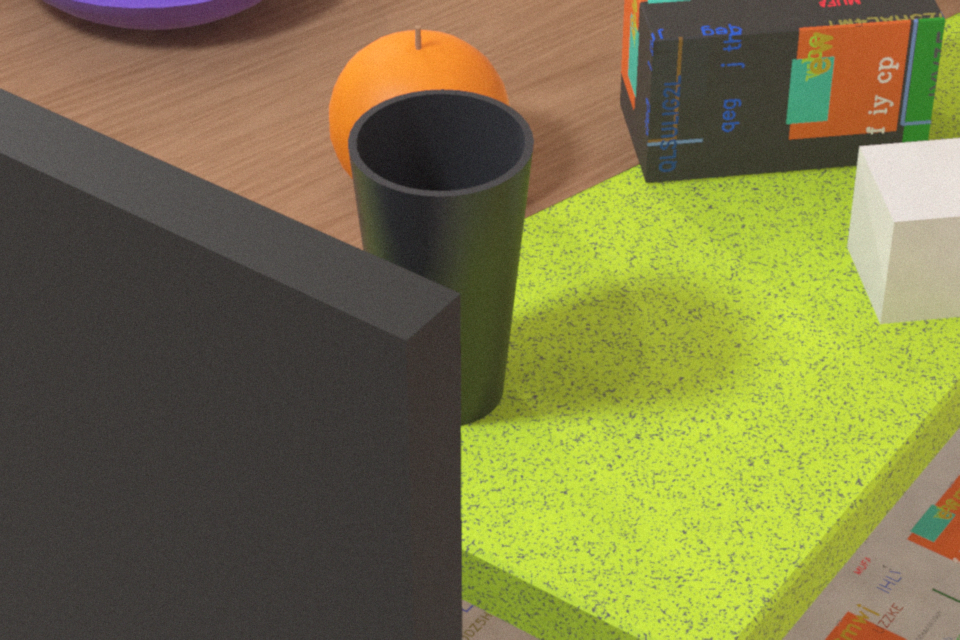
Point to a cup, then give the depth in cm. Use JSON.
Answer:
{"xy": [450, 223], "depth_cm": 83.2}

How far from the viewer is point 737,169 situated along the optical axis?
1.02m

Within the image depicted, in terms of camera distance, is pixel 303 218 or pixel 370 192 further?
pixel 303 218

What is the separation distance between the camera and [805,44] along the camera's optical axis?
3.242ft

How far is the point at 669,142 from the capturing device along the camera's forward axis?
3.314ft

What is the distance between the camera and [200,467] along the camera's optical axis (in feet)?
1.96

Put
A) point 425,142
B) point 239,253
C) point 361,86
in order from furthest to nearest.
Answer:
point 361,86 > point 425,142 > point 239,253

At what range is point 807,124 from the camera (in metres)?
1.01

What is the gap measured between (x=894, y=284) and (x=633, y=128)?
0.506ft

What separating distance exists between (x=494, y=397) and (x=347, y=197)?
0.15 meters

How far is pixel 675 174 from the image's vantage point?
1021mm

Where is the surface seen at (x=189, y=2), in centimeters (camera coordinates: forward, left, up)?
(106.8, 12.9, 14.1)

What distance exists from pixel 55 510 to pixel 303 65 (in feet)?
1.55

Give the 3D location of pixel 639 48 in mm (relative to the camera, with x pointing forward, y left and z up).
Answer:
(1009, -67, 113)

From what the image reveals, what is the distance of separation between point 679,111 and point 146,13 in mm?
245

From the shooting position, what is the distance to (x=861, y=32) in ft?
3.24

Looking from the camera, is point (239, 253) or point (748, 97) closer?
point (239, 253)

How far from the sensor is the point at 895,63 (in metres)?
1.00
